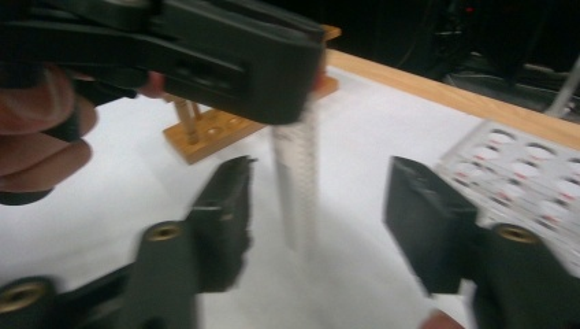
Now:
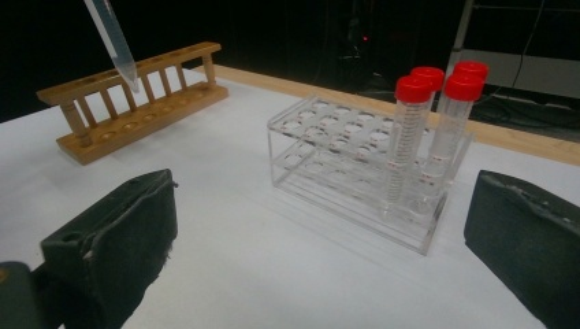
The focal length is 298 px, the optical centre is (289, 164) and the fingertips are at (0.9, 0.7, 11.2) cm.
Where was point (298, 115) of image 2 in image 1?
[475, 152]
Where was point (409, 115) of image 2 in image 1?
out of view
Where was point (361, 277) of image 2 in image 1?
out of view
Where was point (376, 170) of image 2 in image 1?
out of view
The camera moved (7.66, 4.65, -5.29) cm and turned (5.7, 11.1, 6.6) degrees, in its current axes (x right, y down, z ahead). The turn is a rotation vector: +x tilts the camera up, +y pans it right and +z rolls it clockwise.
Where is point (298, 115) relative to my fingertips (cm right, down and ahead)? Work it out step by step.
Same point in image 1: (475, 152)
Lens distortion: small
Corrected for the turn = (475, 152) rotated by (-5.7, -11.1, -6.6) degrees = (402, 165)
Disparity in x = 402 - 298 = 104 px
Pixels from centre = 402 - 289 = 113 px
Depth = (focal length * move right - pixels from centre * move ahead) / disparity = (298 * 7.66 - 113 * (-5.29)) / 104 = (2282.68 - (-597.77)) / 104 = 2880.45 / 104 = 27.7 cm
Right of the camera = (x - centre x) * depth / focal length = (298 - 289) * 27.7 / 298 = 0.8 cm
Down from the camera = (y - centre y) * depth / focal length = (115 - 164) * 27.7 / 298 = -4.6 cm
Offset = (right, down, depth) - fingertips = (0.8, -4.6, 27.7) - (0.9, 0.7, 11.2) = (-0.1, -5.3, 16.5) cm
Would closing now pinch that exact spot? no
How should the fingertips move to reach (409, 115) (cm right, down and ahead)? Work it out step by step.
Same point in image 1: out of view, so can't triangulate
Depth: about 18.9 cm
Right of the camera = (x - centre x) * depth / focal length = (409 - 289) * 18.9 / 298 = 7.6 cm
Down from the camera = (y - centre y) * depth / focal length = (115 - 164) * 18.9 / 298 = -3.1 cm
Offset = (right, down, depth) - fingertips = (7.6, -3.1, 18.9) - (0.9, 0.7, 11.2) = (6.7, -3.8, 7.7) cm
Would closing now pinch that exact spot? no
